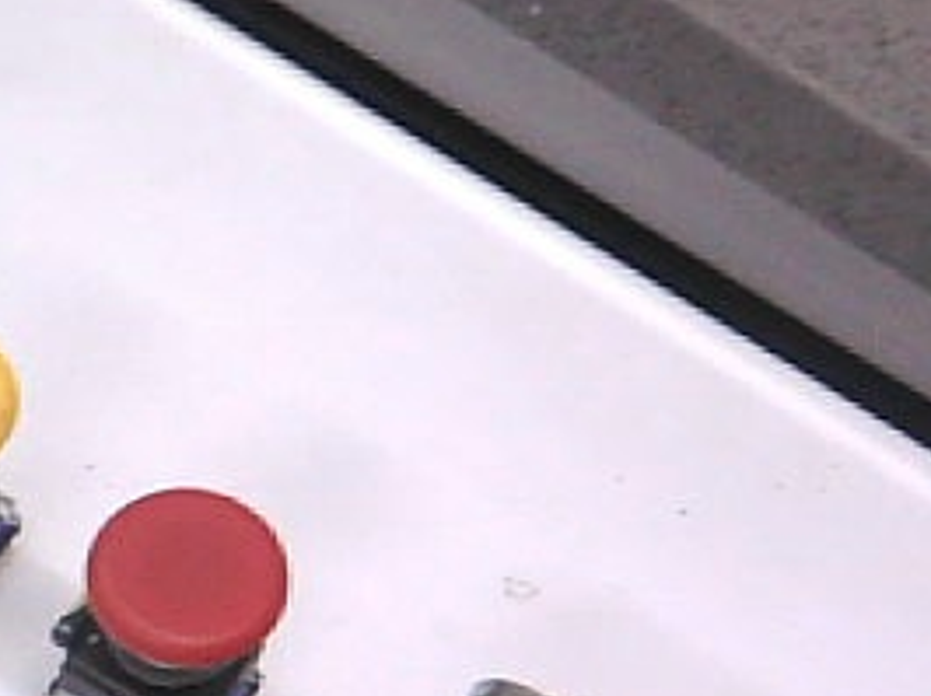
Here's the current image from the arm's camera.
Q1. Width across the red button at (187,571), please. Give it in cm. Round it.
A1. I'd put it at 4 cm.

